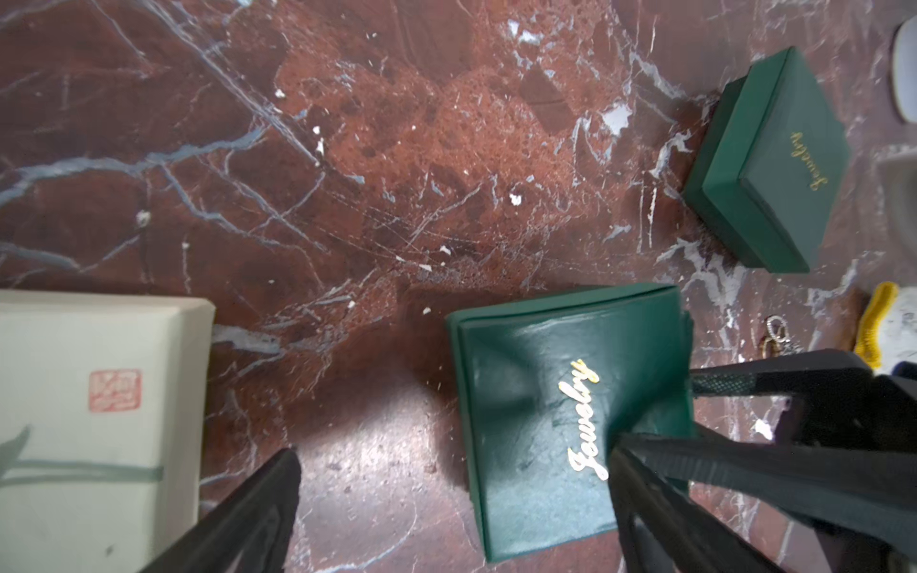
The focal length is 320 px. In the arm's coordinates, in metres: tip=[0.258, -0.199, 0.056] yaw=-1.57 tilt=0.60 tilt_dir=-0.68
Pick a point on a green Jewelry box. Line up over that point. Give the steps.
Green Jewelry box: at (769, 170)
Where the gripper would land: (414, 411)
Error right in the picture ≈ 0.178 m
Error up in the picture ≈ 0.105 m
Picture right, in the arm's axes = (cos(yaw), sin(yaw)) = (cos(-1.57), sin(-1.57)) = (0.001, -1.000)
Picture up, in the arm's axes = (-sin(yaw), cos(yaw)) = (1.000, 0.001)
Move = error right × picture right + error up × picture up = 0.178 × (0.001, -1.000) + 0.105 × (1.000, 0.001) = (0.105, -0.178) m
New position = tip + move = (0.258, -0.199) + (0.105, -0.178) = (0.363, -0.377) m
Distance to move = √(0.105² + (-0.178)²) = 0.207 m
Lined up before moving (within 0.02 m)? 0.207 ≥ 0.02, so no
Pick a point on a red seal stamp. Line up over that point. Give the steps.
Red seal stamp: at (112, 385)
Where the gripper would land: (414, 411)
Error right in the picture ≈ -0.079 m
Error up in the picture ≈ 0.030 m
Picture right, in the arm's axes = (cos(yaw), sin(yaw)) = (cos(-1.57), sin(-1.57)) = (0.001, -1.000)
Picture up, in the arm's axes = (-sin(yaw), cos(yaw)) = (1.000, 0.001)
Move = error right × picture right + error up × picture up = -0.079 × (0.001, -1.000) + 0.030 × (1.000, 0.001) = (0.030, 0.079) m
New position = tip + move = (0.258, -0.199) + (0.030, 0.079) = (0.288, -0.120) m
Distance to move = √(0.030² + 0.079²) = 0.085 m
Lined up before moving (within 0.02 m)? 0.085 ≥ 0.02, so no
